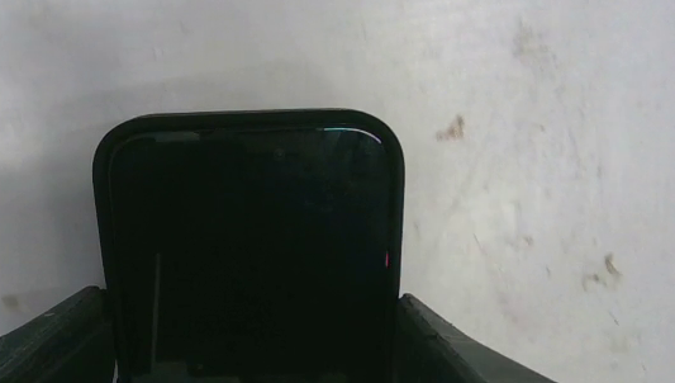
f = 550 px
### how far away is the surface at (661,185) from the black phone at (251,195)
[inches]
About 7.0 in.

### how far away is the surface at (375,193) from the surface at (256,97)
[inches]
About 1.8 in.

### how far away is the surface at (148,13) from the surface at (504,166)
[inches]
About 4.9 in.

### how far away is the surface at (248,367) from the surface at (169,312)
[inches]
About 1.0 in.

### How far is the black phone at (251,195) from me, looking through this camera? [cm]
12.9 cm.

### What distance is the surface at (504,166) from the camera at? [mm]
Around 195 mm.

